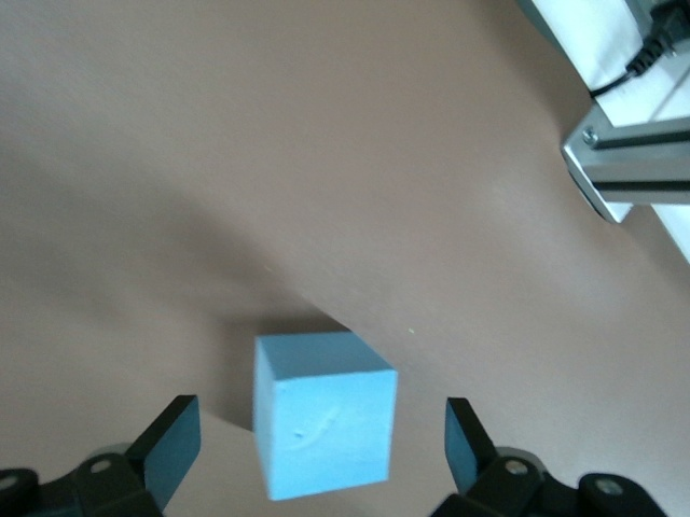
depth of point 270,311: 23.8 cm
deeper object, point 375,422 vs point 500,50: Point 500,50
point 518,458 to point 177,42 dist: 22.3 cm
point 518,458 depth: 10.7 cm
